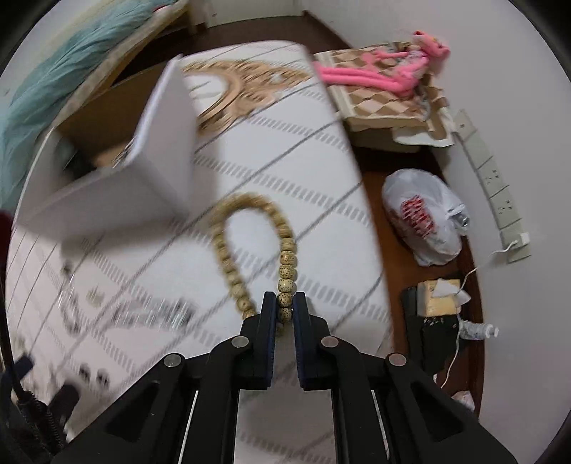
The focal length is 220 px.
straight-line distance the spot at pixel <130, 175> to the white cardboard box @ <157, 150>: 0.8 in
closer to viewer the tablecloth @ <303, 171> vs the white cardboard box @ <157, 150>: the white cardboard box
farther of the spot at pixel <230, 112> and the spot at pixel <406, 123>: the spot at pixel <406, 123>
